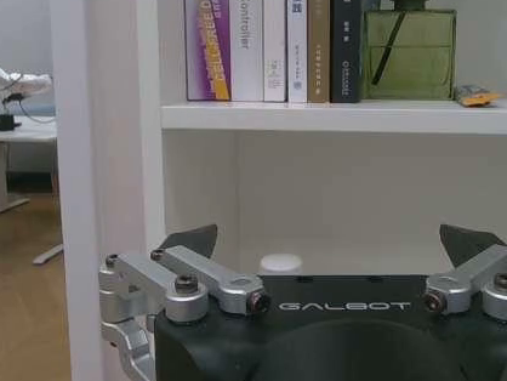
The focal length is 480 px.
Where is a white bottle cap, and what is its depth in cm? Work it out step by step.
Location: (277, 263)
Edges: (260, 264), (301, 264)
Apparent span = 301 - 260 = 41 px
Actual span ≈ 3.6 cm
Distance = focal length * actual span / apparent span = 480 * 3.6 / 41 = 42.1 cm
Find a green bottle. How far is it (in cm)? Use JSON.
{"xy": [415, 69], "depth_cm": 47.1}
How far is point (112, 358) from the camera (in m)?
0.68
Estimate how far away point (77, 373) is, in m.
0.69
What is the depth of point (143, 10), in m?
0.38
